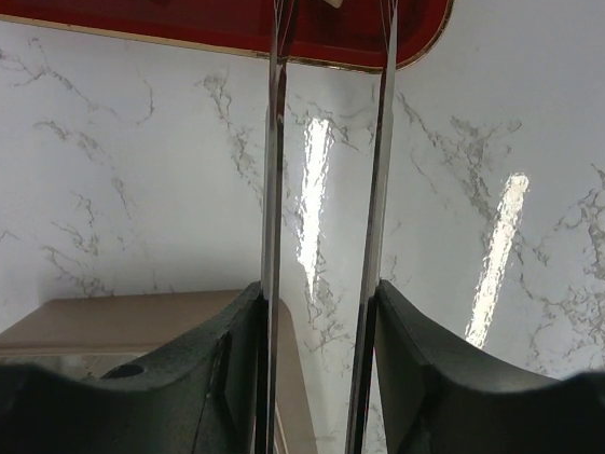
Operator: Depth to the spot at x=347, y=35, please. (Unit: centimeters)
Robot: ~19.8 centimeters
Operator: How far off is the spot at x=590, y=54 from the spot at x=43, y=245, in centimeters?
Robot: ~32.4 centimeters
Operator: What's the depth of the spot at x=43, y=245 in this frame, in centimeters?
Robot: ~27.9 centimeters
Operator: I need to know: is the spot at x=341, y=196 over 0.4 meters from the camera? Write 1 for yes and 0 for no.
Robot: 0
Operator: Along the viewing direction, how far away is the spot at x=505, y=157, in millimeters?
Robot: ~205 millimeters
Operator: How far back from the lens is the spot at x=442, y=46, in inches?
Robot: ~7.6 inches
